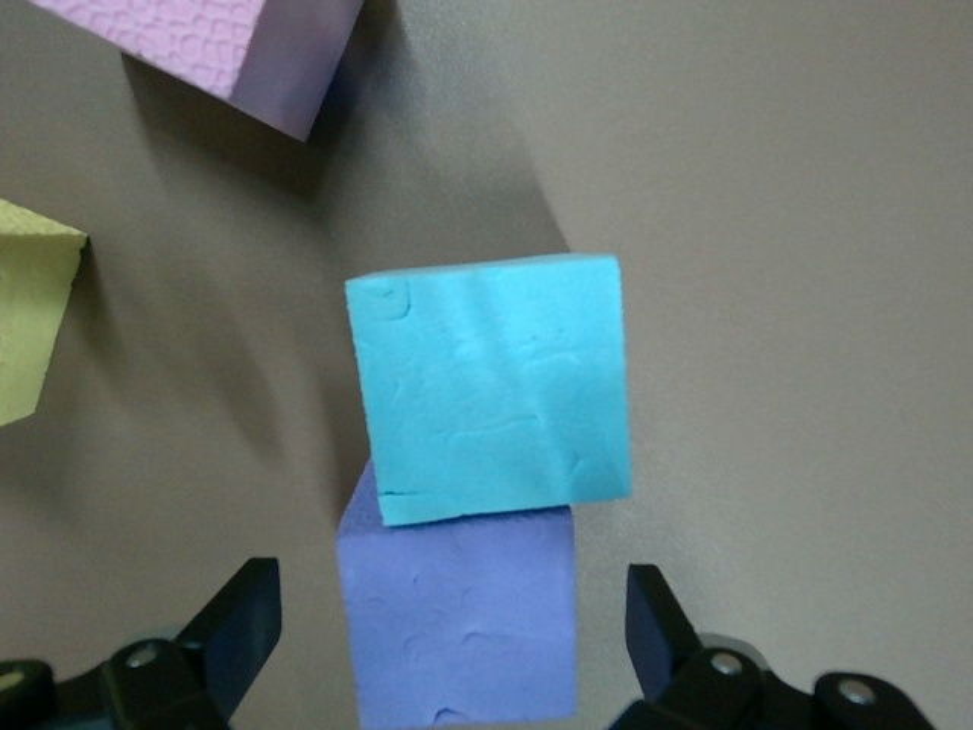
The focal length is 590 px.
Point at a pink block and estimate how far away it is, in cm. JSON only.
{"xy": [265, 57], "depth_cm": 12.5}
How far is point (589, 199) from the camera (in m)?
0.184
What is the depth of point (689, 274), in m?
0.190
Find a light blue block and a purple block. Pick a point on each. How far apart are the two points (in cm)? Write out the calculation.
Light blue block: at (491, 364), depth ≈ 13.3 cm
Purple block: at (458, 604), depth ≈ 14.8 cm
Gap across the image ≈ 6.1 cm
Depth gap = 14.8 - 13.3 = 1.5 cm
Distance = √(gap across the image² + depth gap²) = √(6.1² + 1.5²) = 6.3 cm
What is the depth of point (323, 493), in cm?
20.1
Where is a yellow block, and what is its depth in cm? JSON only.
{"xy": [38, 247], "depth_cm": 16.4}
